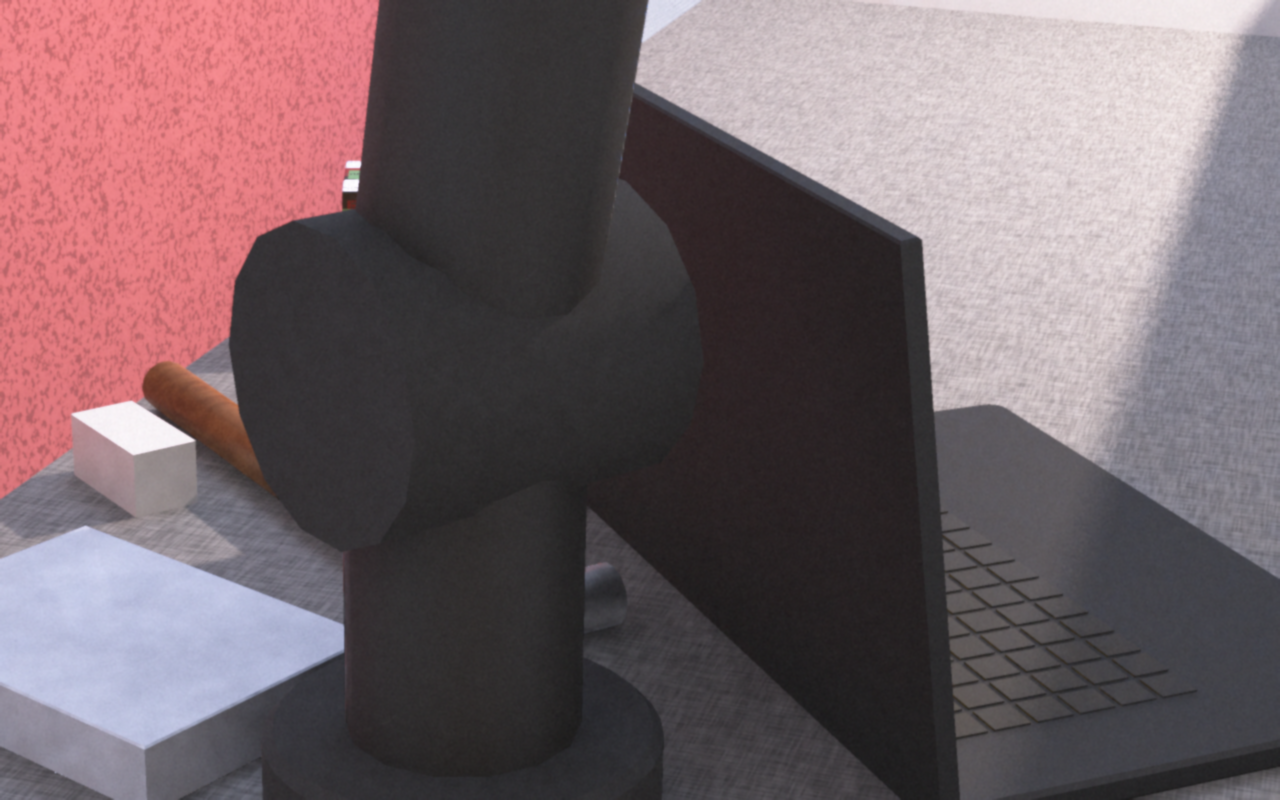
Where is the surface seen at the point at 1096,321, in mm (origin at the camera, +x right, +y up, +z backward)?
(263, 45, -1447)

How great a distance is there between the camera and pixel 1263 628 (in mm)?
1037

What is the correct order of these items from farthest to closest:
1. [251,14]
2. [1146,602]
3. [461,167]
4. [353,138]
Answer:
[353,138], [251,14], [1146,602], [461,167]

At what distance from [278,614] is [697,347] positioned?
0.24 meters

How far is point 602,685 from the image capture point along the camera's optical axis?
921 millimetres

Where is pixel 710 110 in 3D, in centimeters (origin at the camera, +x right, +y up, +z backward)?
(5.3, 21.8, -189.6)

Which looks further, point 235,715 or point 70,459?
point 70,459

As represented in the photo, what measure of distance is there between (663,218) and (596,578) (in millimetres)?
155

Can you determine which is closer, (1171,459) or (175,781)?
(175,781)

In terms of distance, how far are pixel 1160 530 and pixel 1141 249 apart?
48.6 cm

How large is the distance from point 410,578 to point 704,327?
194mm

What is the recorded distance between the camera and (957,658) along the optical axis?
100.3 cm

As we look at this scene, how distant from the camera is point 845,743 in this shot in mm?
951

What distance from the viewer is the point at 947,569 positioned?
1081 mm

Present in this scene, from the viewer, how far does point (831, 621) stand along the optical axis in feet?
3.06

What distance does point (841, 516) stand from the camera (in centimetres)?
89.9

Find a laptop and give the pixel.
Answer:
(848, 526)

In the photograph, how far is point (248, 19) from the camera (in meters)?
2.15
